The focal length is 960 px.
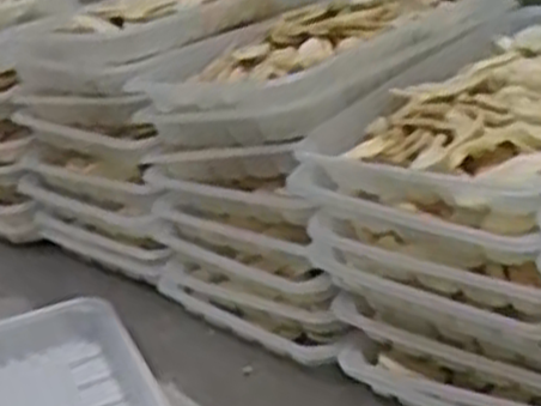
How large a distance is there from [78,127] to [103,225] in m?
0.075

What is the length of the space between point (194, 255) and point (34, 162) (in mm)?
171

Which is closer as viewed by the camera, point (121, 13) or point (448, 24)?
point (448, 24)

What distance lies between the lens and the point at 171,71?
631mm

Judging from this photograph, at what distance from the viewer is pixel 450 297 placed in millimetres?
473

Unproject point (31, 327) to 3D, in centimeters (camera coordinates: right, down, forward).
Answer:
(-15.6, 8.1, 64.3)

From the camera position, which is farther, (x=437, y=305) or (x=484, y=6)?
(x=484, y=6)

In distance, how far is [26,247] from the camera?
0.778m

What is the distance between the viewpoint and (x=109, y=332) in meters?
0.637

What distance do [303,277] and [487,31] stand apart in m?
0.195

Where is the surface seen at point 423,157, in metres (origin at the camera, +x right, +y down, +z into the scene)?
(0.073, -0.022, 0.458)

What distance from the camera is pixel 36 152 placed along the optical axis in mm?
730

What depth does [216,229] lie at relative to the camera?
61.2 centimetres

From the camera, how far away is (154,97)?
24.27 inches

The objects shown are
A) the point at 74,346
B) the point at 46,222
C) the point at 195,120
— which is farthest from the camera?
the point at 46,222

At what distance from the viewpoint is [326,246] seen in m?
0.513

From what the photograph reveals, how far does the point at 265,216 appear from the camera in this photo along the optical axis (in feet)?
1.890

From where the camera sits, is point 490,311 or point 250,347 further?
point 250,347

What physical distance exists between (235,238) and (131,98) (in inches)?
4.53

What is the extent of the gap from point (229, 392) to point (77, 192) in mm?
217

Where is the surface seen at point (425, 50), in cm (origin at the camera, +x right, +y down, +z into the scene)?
(9.4, -9.2, 57.4)

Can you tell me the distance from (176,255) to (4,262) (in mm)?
191

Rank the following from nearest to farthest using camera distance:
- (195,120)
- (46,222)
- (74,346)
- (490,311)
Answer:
(490,311) → (195,120) → (74,346) → (46,222)
